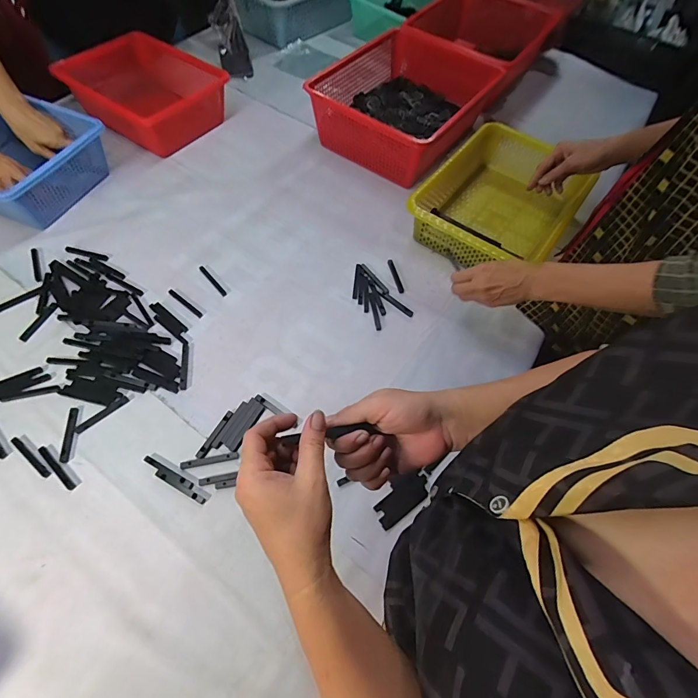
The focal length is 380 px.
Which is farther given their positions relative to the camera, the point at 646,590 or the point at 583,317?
the point at 583,317

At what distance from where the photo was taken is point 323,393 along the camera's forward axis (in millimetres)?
589

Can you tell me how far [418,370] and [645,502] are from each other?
441 mm

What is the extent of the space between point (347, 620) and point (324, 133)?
2.927 feet

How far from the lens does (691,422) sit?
200 millimetres

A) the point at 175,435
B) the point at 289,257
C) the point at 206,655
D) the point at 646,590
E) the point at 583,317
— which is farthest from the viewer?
the point at 289,257

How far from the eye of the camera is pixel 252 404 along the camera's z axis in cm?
56.8

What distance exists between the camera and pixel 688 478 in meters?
0.17

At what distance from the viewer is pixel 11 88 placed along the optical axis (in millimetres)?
714

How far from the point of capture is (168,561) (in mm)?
471

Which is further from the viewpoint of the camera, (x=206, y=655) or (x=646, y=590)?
(x=206, y=655)

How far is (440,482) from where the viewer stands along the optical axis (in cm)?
38.5

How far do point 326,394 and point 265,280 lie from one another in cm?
24.6

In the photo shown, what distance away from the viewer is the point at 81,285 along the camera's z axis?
0.66 metres

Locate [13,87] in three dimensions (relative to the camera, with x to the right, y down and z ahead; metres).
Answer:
(-0.626, -0.487, 0.717)

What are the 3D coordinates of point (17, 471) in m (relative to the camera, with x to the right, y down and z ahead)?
(-0.441, 0.162, 0.511)

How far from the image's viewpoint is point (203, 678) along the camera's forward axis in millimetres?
419

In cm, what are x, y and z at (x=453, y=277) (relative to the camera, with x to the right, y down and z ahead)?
(15.9, -10.9, 58.5)

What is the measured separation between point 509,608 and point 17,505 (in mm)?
584

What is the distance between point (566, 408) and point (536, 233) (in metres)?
0.69

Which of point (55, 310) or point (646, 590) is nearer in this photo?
point (646, 590)

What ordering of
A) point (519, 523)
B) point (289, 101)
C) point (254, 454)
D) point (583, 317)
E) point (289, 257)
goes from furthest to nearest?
point (289, 101)
point (289, 257)
point (583, 317)
point (254, 454)
point (519, 523)

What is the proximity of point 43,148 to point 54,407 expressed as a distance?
0.54m
